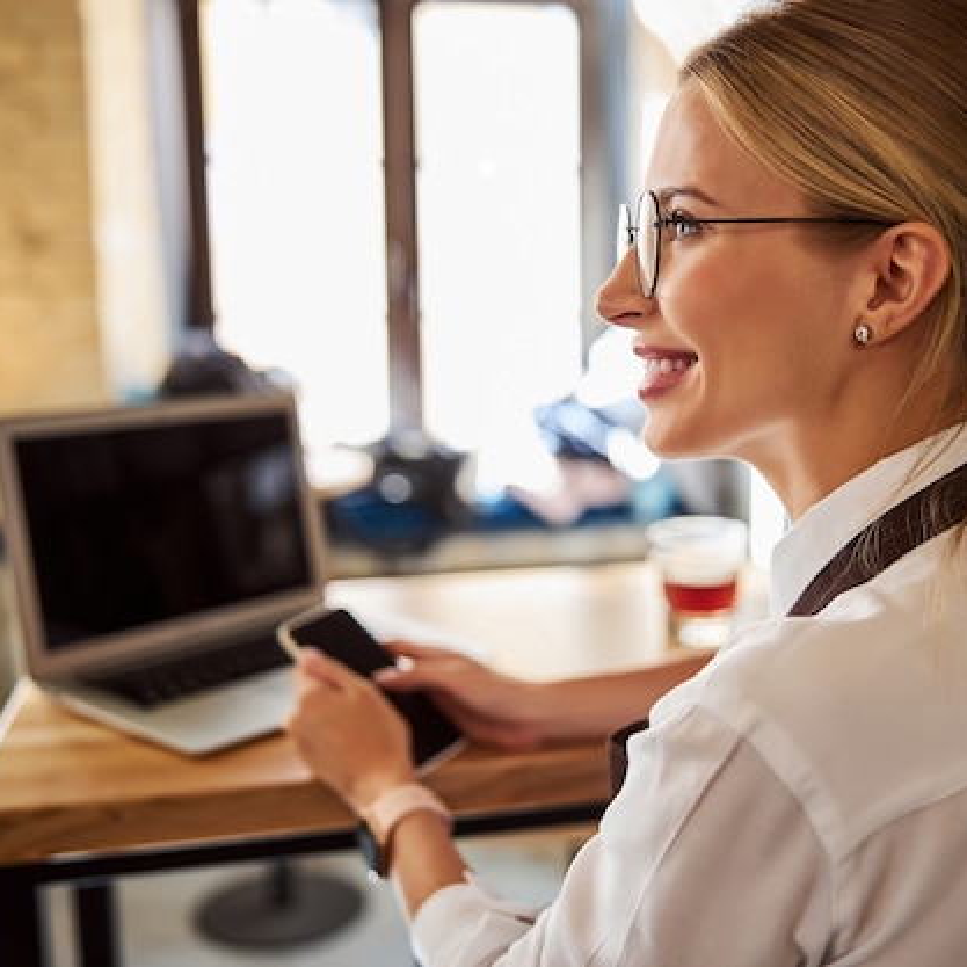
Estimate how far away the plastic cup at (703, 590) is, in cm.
165.1
